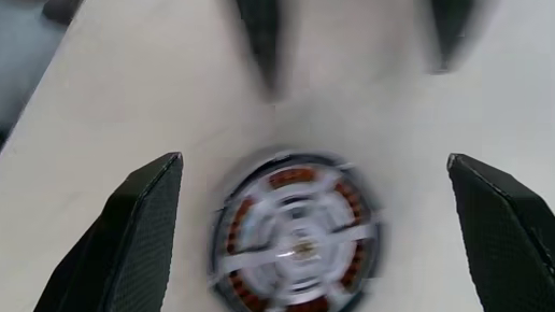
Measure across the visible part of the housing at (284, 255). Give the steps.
Actual size ≈ 7.8 cm
Edge pixels: (225, 303), (366, 192)
Size in pixels = √((366 - 225)² + (303 - 192)²) = 179 px
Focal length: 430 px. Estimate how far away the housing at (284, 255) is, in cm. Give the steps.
Distance from the camera = focal length · actual size / size in pixels = 430 · 7.8 / 179 = 18.7 cm
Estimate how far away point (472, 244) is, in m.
0.09
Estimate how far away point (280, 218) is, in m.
0.18
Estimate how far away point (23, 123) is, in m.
0.20
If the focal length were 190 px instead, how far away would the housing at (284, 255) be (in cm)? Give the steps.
Distance from the camera = focal length · actual size / size in pixels = 190 · 7.8 / 179 = 8.3 cm
